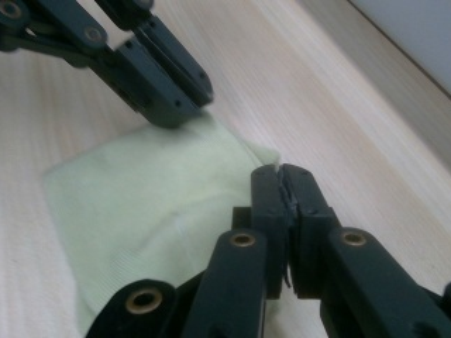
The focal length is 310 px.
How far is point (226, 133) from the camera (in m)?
0.15
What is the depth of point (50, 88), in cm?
17.3
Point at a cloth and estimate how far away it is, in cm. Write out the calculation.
Pixel: (144, 196)
Opposite edges: (67, 252), (266, 149)
Size in pixels = sqrt((266 - 67)**2 + (252 - 149)**2) = 224 px
True size ~ 10.0 cm
Distance = focal length * true size / size in pixels = 310 * 10.0 / 224 = 13.8 cm
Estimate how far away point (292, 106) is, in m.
0.17
